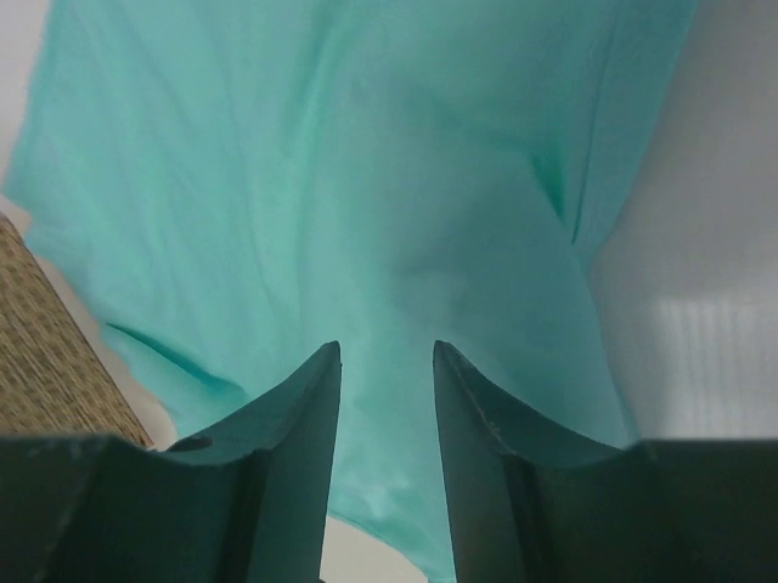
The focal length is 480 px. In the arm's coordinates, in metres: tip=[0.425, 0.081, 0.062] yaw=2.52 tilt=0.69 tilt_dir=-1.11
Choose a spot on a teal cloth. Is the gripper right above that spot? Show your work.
Teal cloth: pixel (365, 182)
Where the gripper would land: (450, 297)
Gap right in the image ≈ -0.036 m
Gap up in the image ≈ 0.038 m
Image right, in the arm's axes = (cos(yaw), sin(yaw)) = (cos(2.52), sin(2.52)) = (-0.813, 0.582)
Image up, in the arm's axes = (-sin(yaw), cos(yaw)) = (-0.582, -0.813)
Move = gap right × image right + gap up × image up = -0.036 × (-0.813, 0.582) + 0.038 × (-0.582, -0.813) = (0.007, -0.052) m
New position = tip + move = (0.425, 0.081) + (0.007, -0.052) = (0.432, 0.029) m
Distance to move = √(0.007² + (-0.052)²) = 0.052 m
Lined up (within 0.02 m)? 0.052 ≥ 0.02, so no
